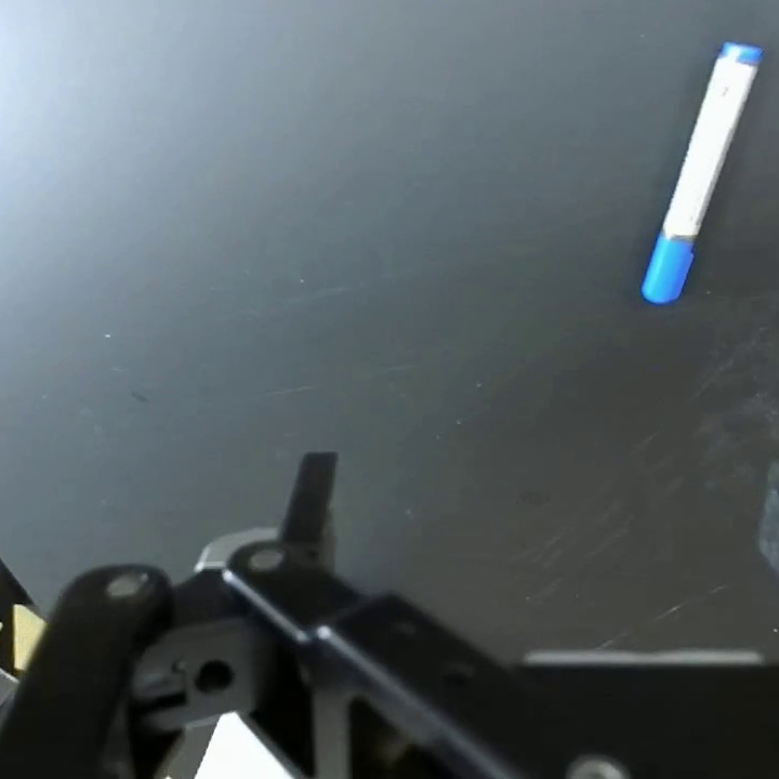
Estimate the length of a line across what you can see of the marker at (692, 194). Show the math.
Actual span ≈ 13.3 cm
Opposite edges: (657, 303), (743, 44)
Span in the image = √((743 - 657)² + (303 - 44)²) = 273 px
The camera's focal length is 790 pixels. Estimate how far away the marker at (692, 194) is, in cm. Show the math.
Depth = focal length · actual span / span in the image = 790 · 13.3 / 273 = 38.5 cm
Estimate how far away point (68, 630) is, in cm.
9.9
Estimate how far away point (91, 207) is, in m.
0.470
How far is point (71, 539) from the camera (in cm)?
61.4
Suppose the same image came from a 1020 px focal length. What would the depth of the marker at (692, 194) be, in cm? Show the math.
Depth = focal length · actual span / span in the image = 1020 · 13.3 / 273 = 49.7 cm
